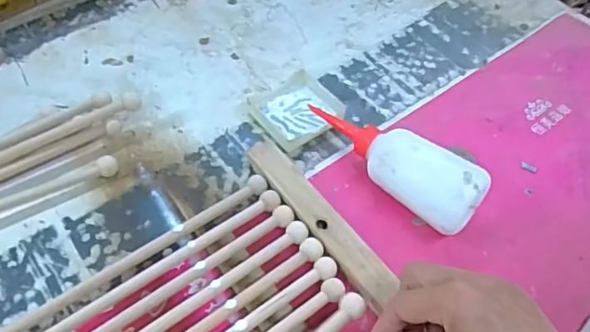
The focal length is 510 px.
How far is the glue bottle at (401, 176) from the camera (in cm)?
45.5
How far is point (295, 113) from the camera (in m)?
0.510
